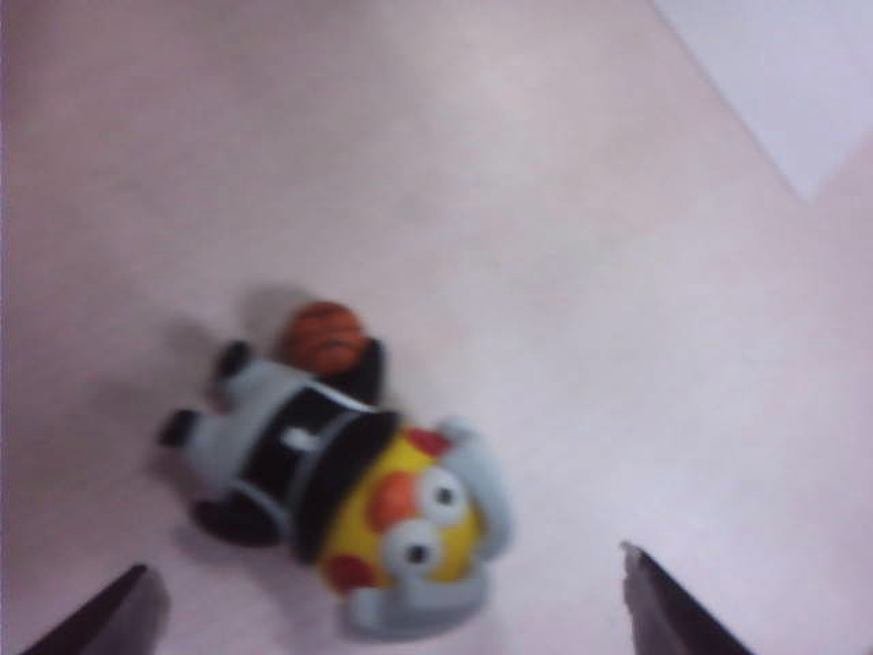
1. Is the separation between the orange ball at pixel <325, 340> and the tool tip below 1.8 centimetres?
no
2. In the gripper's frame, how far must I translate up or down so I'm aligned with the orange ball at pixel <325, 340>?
up: 2.3 centimetres
